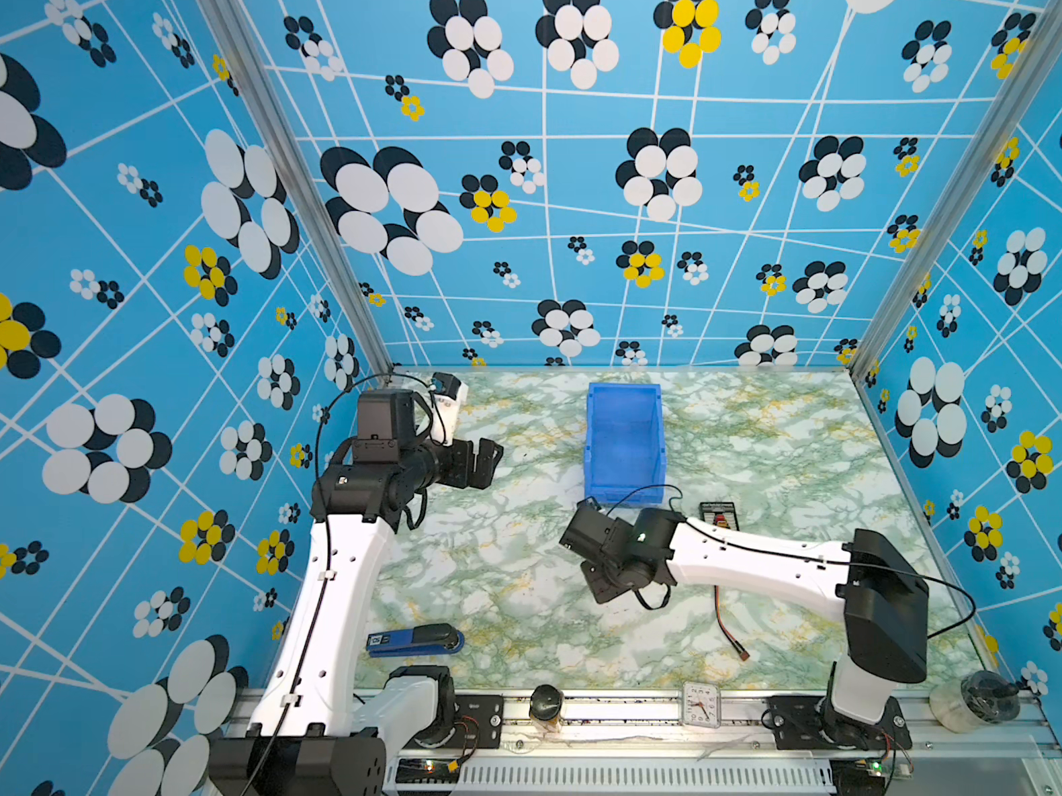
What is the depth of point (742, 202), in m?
0.941
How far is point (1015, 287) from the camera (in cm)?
80.5
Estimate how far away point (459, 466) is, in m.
0.650
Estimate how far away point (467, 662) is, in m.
0.808
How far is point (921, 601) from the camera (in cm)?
48.2
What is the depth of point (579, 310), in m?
1.145
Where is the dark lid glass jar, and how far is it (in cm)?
(546, 701), 67.8 cm
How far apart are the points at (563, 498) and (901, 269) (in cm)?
85.2
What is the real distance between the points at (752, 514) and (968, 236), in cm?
64.2
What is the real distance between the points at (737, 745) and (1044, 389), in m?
0.715
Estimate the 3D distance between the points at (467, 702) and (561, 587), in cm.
22.9
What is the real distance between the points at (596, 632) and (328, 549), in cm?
52.2
